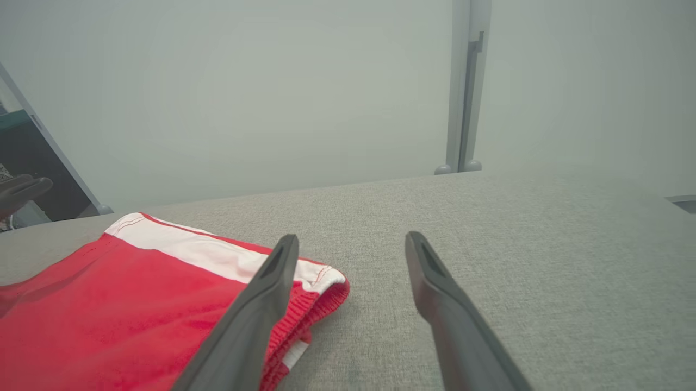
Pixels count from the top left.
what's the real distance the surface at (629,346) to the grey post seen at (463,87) 0.530 m
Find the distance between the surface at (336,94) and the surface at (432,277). 0.552 m
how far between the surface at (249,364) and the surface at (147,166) 0.789 m
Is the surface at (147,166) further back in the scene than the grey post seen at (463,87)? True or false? true
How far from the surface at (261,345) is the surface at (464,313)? 0.054 m
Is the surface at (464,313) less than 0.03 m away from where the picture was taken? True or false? false
